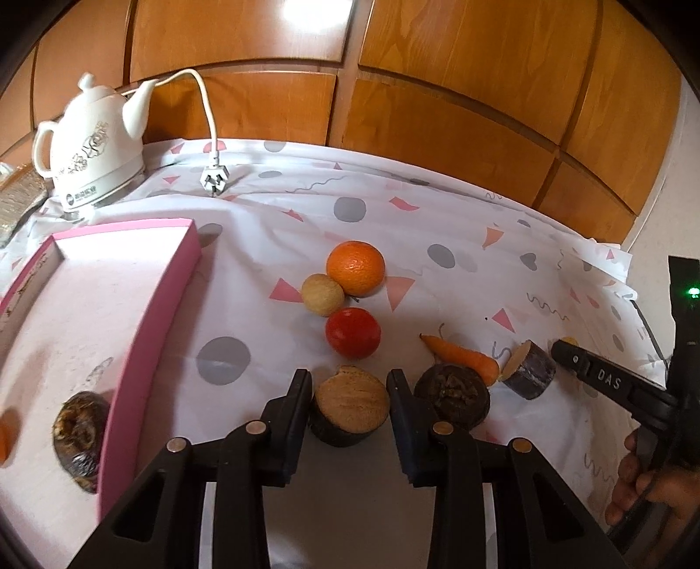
I need the actual distance from point <408, 146> to the pink tray seen at <153, 307>, not the on-screen one. Round it.
39 centimetres
Quick check: how far is point <359, 140> from the tomato seen at <352, 331>? Round it.
33 centimetres
How far off is the orange seen at <356, 267> from point <155, 122>? Round it.
44 centimetres
